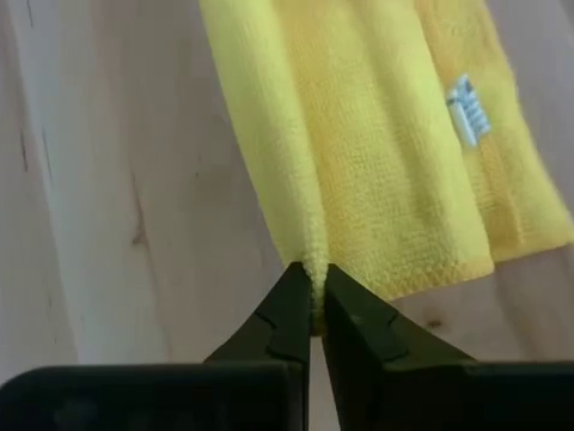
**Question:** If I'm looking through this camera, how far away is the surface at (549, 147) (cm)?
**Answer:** Maybe 12.6 cm.

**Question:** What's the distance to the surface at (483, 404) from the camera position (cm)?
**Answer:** Approximately 3.6 cm.

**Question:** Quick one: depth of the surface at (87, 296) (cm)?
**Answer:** Close to 16.1 cm.

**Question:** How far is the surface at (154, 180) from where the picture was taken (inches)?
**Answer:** That's 6.3 in.

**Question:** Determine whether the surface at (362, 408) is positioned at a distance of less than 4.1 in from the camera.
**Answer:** yes

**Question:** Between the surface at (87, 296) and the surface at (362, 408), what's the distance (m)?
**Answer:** Estimated: 0.134 m.

